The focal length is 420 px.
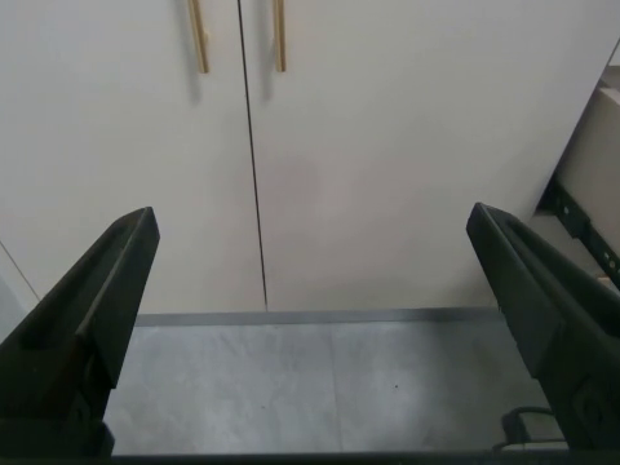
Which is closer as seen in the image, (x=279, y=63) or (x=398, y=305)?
(x=279, y=63)

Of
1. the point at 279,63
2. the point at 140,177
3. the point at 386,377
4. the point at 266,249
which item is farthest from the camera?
the point at 386,377

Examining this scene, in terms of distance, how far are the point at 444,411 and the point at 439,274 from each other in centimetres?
26.1

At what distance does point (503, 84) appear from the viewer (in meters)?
0.511

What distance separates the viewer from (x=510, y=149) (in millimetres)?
576

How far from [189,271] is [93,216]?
179 mm

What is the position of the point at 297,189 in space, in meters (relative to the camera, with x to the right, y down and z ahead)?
(-0.019, -0.062, 0.602)

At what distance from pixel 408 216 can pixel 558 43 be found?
0.926 feet

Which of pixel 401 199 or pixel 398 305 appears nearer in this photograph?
pixel 401 199

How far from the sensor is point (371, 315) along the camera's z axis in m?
0.930

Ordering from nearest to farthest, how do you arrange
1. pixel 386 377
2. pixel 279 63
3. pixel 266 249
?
pixel 279 63 → pixel 266 249 → pixel 386 377

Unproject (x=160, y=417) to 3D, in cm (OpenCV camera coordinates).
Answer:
(-28.2, 34.9, 76.8)

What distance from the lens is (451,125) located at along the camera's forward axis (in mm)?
546

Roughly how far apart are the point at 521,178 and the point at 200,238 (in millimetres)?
480

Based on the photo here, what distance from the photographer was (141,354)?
86.7cm

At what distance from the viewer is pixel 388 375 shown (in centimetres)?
84.1

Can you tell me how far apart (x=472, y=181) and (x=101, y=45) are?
19.82 inches

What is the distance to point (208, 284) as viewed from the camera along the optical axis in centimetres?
73.7

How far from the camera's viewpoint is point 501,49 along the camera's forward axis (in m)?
0.481

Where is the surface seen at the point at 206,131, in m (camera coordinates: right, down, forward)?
(-0.132, -0.128, 0.525)

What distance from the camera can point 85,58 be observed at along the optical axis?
45.1cm

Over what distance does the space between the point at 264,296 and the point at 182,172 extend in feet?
0.980

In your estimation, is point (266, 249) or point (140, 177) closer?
point (140, 177)
